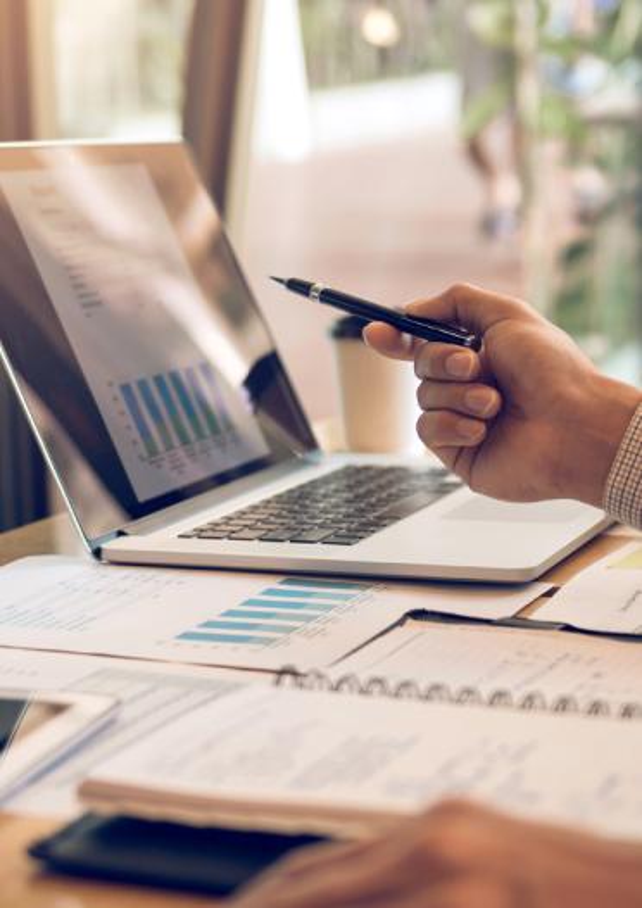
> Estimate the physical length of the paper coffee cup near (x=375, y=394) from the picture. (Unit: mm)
105 millimetres
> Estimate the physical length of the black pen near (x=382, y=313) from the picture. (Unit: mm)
133 millimetres
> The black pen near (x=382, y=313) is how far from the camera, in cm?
141.2 centimetres
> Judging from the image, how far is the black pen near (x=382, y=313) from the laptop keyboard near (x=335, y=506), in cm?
13.4 centimetres
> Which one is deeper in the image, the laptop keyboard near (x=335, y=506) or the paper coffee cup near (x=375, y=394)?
the paper coffee cup
